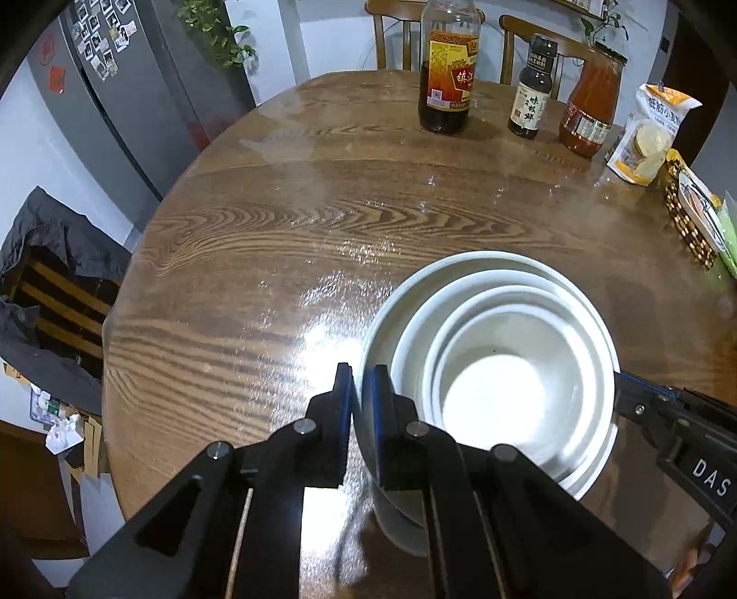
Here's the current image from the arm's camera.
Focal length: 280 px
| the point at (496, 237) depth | 9 inches |
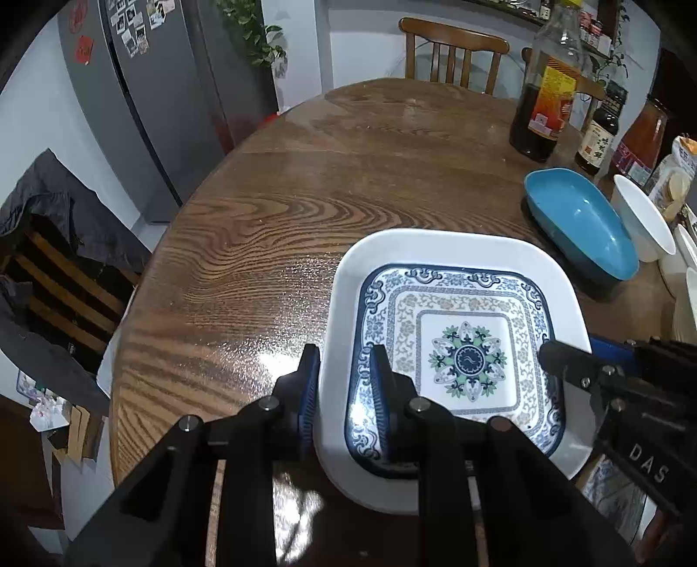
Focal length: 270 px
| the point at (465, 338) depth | 5 inches |
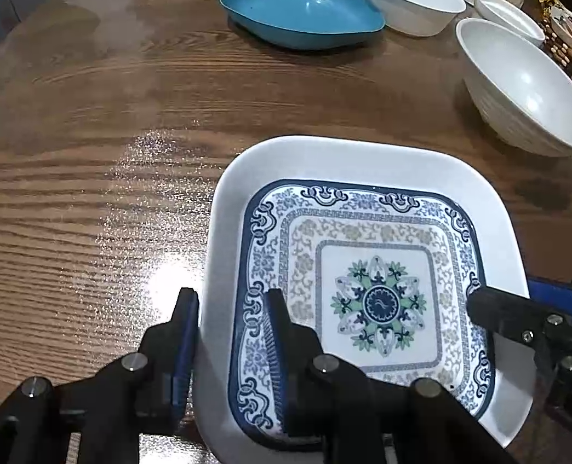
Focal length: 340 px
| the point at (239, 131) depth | 8 inches |
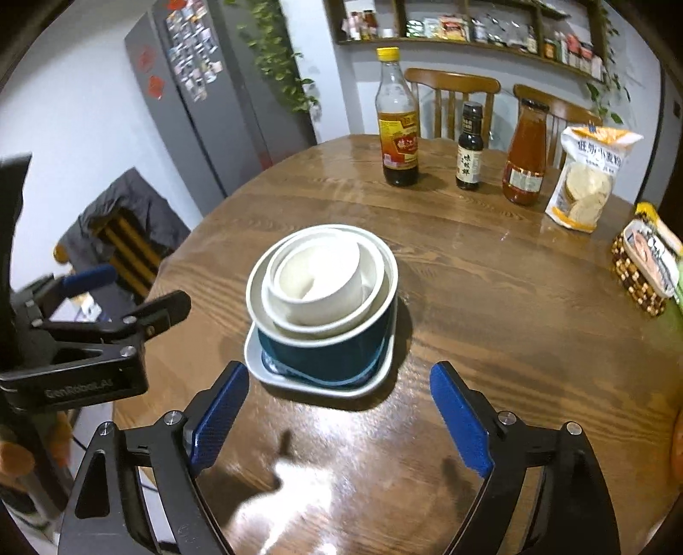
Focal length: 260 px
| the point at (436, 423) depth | 8 inches |
